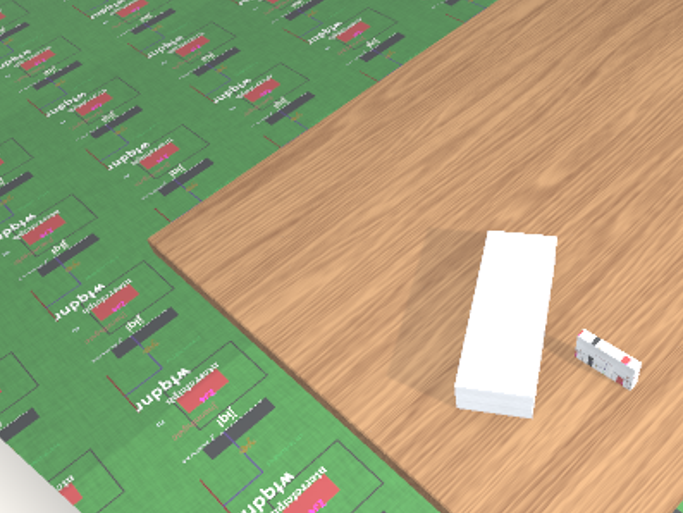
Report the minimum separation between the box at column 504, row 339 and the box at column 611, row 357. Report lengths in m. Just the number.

0.036

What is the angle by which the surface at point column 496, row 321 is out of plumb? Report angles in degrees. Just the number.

90

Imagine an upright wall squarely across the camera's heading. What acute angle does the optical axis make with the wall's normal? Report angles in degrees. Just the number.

47

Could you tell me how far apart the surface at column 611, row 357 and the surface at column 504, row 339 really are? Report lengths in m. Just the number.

0.112

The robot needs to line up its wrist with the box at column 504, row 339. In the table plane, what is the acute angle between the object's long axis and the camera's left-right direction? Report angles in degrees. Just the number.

74

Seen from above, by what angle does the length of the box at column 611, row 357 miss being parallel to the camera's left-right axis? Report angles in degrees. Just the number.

45

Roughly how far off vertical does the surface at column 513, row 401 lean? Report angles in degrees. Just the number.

2

